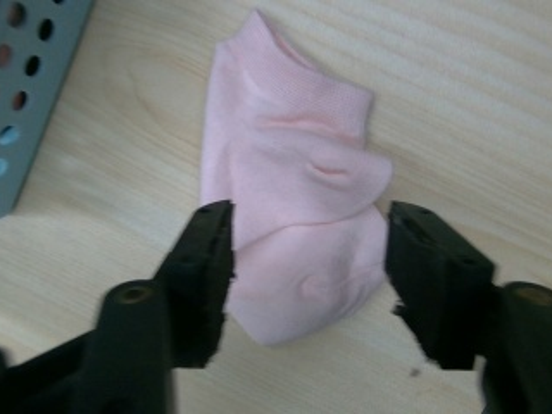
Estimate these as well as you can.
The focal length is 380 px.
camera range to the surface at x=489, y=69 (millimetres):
155
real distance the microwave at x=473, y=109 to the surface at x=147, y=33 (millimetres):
Not in view.
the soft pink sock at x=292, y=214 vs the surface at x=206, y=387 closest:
soft pink sock at x=292, y=214
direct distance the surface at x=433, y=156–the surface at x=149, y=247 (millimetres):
135
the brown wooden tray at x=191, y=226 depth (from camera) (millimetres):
Not in this picture.
